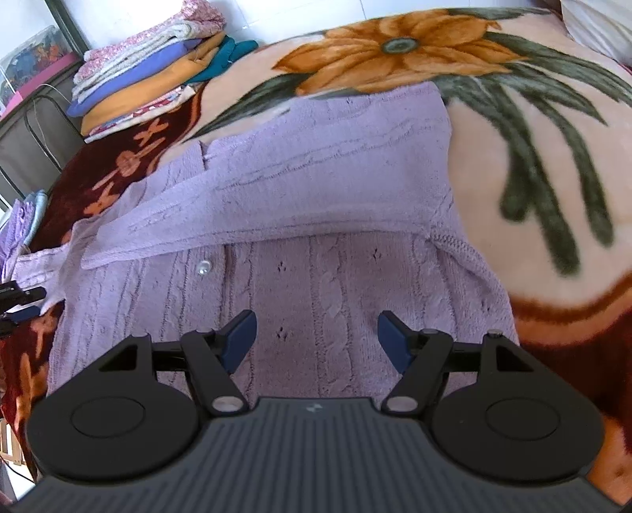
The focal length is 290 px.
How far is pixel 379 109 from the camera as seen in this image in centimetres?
26.1

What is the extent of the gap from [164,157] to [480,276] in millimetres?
476

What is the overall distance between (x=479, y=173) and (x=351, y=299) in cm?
14.6

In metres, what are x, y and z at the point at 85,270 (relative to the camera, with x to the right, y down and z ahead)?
(-0.303, 0.030, 0.300)

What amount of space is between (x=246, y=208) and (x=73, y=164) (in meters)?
0.676

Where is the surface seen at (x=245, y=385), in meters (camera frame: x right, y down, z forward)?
(-0.044, 0.087, 0.168)

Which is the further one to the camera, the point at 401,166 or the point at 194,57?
the point at 194,57

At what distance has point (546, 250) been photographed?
16.2 centimetres

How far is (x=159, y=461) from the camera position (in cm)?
3.6

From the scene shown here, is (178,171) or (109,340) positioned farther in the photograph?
(178,171)

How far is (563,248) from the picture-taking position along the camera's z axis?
0.158 metres

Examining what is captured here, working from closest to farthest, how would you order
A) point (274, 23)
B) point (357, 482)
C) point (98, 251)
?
point (357, 482), point (98, 251), point (274, 23)

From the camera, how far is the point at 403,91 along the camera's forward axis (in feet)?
0.867

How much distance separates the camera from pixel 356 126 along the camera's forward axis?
26.2 cm

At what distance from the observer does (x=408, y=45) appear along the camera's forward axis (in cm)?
45.1

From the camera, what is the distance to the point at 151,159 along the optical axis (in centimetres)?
45.1

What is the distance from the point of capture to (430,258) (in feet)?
0.604

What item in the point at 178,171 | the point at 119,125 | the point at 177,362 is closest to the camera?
the point at 177,362

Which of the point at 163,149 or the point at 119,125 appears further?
the point at 119,125

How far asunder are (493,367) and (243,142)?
0.357m

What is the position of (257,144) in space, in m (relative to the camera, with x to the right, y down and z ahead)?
(-0.067, -0.120, 0.323)

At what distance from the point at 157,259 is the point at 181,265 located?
0.141 feet

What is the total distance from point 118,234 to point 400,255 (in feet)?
1.040
